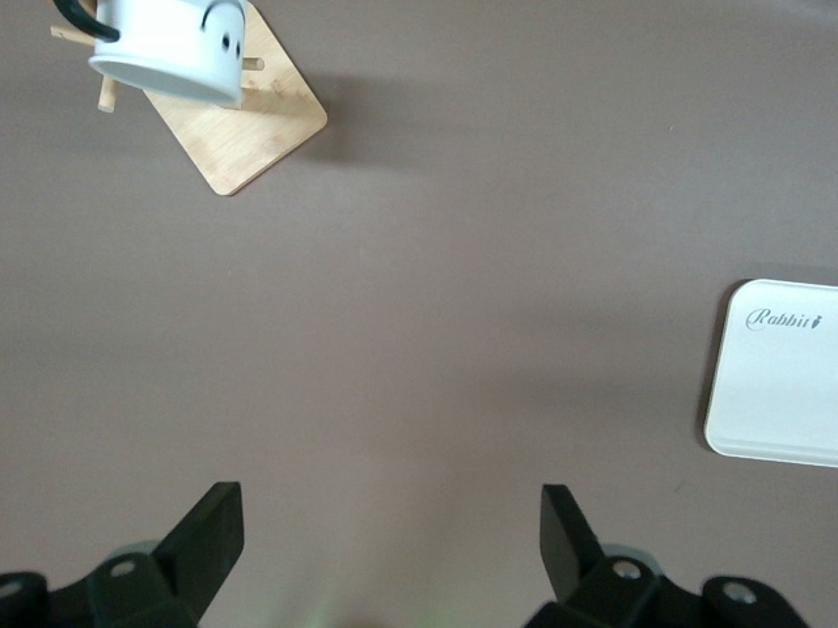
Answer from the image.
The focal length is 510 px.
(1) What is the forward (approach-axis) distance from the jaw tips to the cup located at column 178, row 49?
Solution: Still 16.6 centimetres.
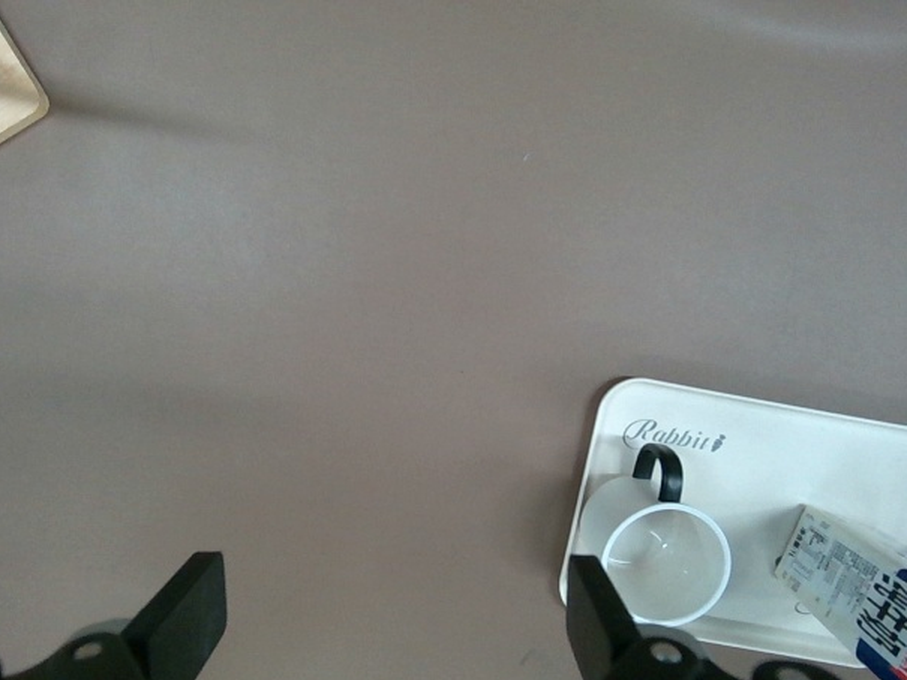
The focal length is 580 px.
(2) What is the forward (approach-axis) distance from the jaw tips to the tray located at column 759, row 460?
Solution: Still 33.4 centimetres.
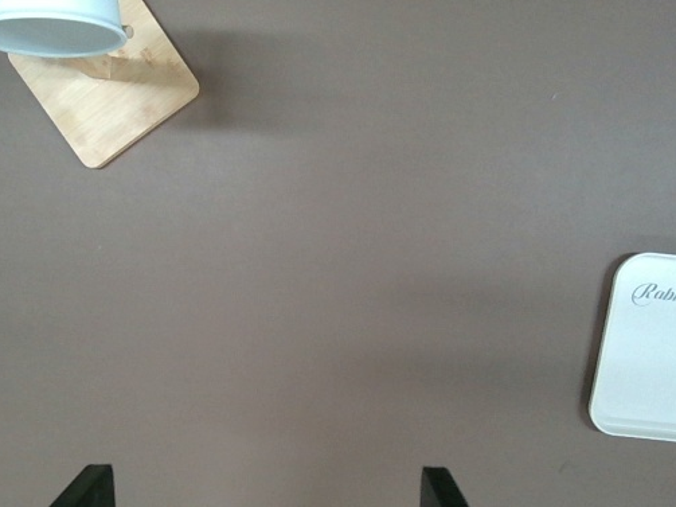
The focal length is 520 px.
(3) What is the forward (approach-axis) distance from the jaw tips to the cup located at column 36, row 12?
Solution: Still 16.1 centimetres.
